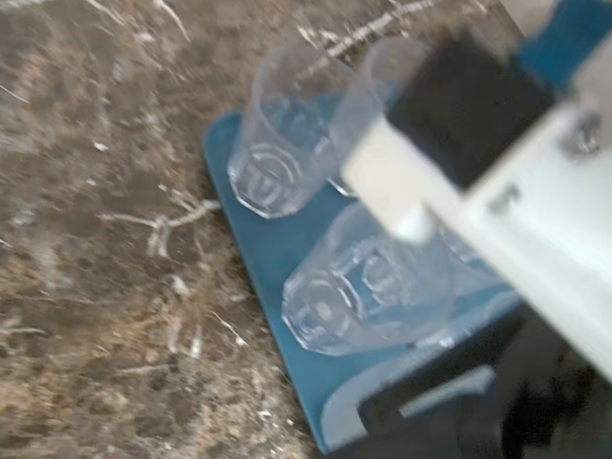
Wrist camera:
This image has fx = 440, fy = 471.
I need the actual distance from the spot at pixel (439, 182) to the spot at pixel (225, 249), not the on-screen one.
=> 242 mm
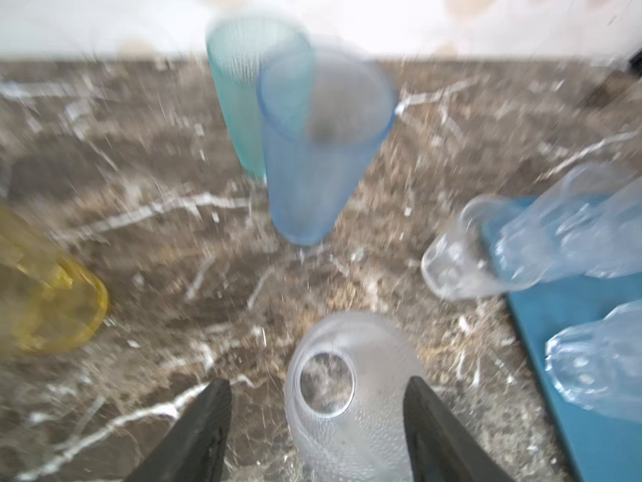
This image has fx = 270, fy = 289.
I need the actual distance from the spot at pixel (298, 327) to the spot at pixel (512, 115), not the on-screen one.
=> 422 mm
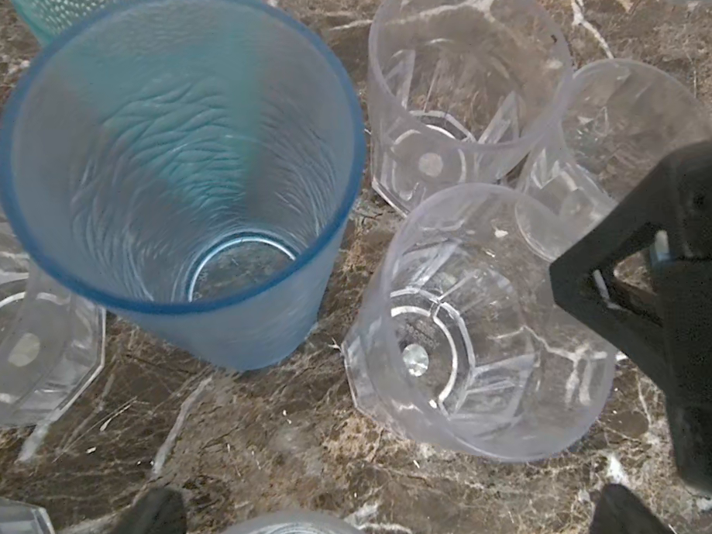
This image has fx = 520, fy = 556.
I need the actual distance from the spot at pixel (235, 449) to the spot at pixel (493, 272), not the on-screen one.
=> 133 mm
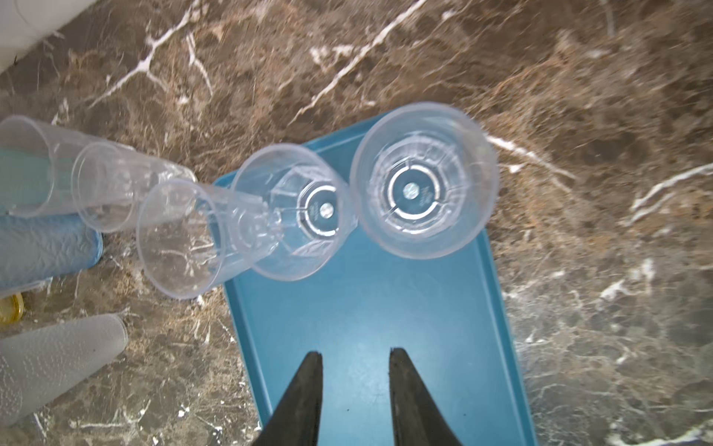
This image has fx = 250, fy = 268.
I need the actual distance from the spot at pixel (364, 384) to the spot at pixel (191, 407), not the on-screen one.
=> 235 mm
